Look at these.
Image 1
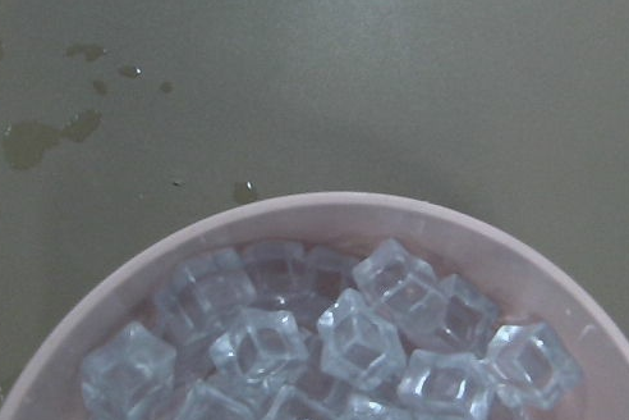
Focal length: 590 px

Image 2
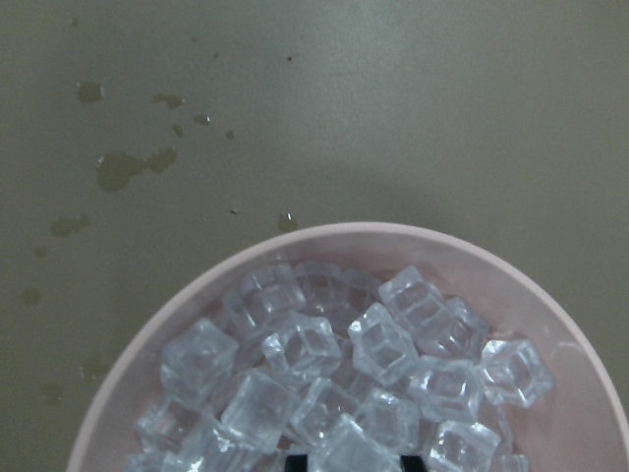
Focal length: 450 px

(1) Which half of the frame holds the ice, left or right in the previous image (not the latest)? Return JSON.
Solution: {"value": "left"}
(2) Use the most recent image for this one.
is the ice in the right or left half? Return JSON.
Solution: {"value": "right"}
